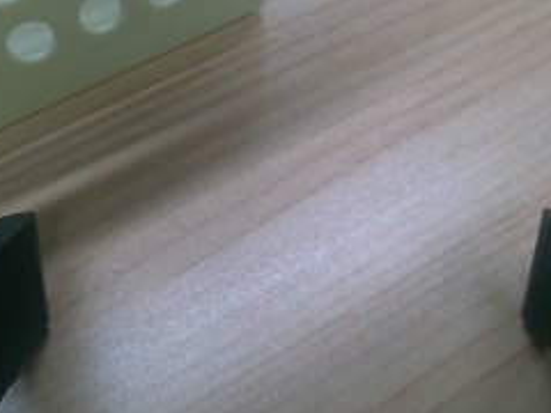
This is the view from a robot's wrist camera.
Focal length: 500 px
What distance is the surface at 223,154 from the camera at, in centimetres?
Roughly 11.4 centimetres.
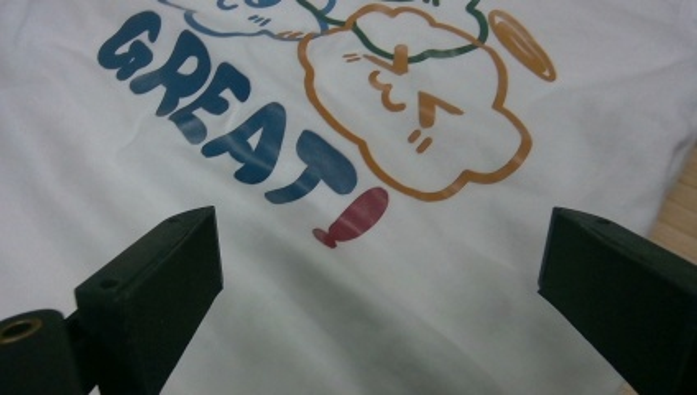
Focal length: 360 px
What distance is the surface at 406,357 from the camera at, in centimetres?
Roughly 11.3 centimetres.
